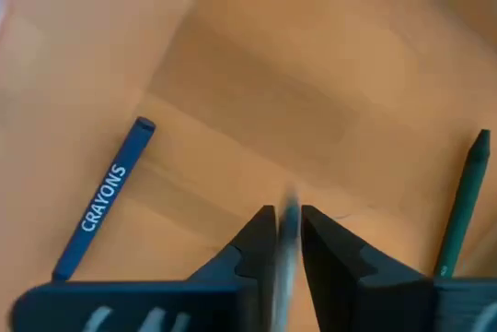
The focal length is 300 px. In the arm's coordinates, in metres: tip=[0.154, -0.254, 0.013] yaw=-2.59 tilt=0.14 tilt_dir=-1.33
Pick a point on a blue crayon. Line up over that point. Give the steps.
Blue crayon: pixel (143, 127)
Where the gripper would land: (282, 196)
Error right in the picture ≈ -0.056 m
Error up in the picture ≈ 0.031 m
Picture right, in the arm's axes = (cos(yaw), sin(yaw)) = (cos(-2.59), sin(-2.59)) = (-0.852, -0.524)
Picture up, in the arm's axes = (-sin(yaw), cos(yaw)) = (0.524, -0.852)
Move = error right × picture right + error up × picture up = -0.056 × (-0.852, -0.524) + 0.031 × (0.524, -0.852) = (0.064, 0.003) m
Goal = tip + move = (0.154, -0.254) + (0.064, 0.003) = (0.218, -0.251) m
Length of the move = √(0.064² + 0.003²) = 0.064 m
Already lined up (within 0.02 m)? 0.064 ≥ 0.02, so no
